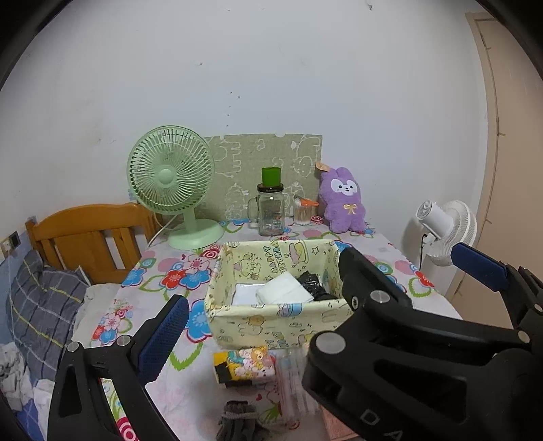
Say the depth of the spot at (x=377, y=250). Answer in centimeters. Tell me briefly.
The z-distance from the camera to the spot at (x=377, y=250) is 51.1 centimeters.
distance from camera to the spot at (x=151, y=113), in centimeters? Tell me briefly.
The distance between the lens and the spot at (x=151, y=113) is 50.4 centimeters.
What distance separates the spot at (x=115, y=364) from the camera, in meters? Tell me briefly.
The range from the camera to the spot at (x=115, y=364) is 0.051 meters.
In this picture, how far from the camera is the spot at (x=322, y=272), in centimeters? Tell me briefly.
The spot at (x=322, y=272) appears at a camera distance of 38.2 centimeters.
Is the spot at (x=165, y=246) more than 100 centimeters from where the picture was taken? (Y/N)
N
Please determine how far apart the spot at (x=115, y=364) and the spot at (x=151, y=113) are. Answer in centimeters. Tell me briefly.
The spot at (x=115, y=364) and the spot at (x=151, y=113) sit about 72.0 centimeters from each other.
